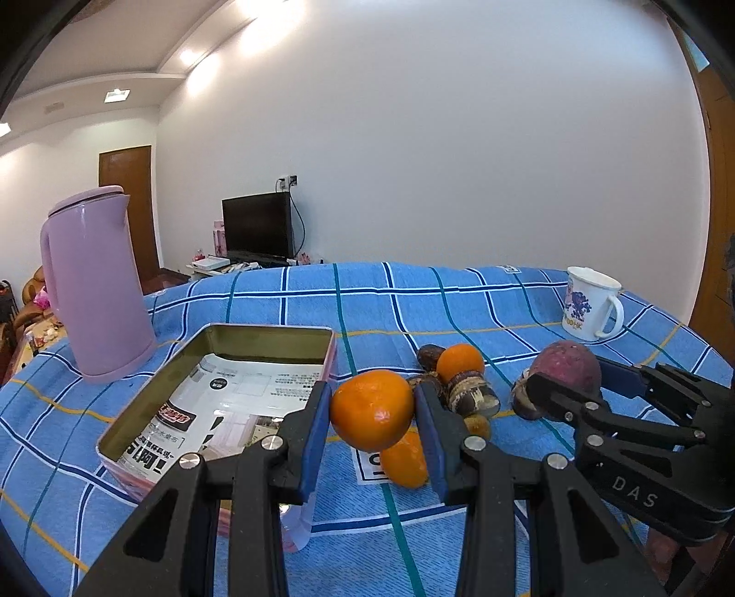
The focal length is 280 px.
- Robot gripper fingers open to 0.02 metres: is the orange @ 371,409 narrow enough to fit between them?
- No
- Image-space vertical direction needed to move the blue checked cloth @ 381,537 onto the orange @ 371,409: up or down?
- Up
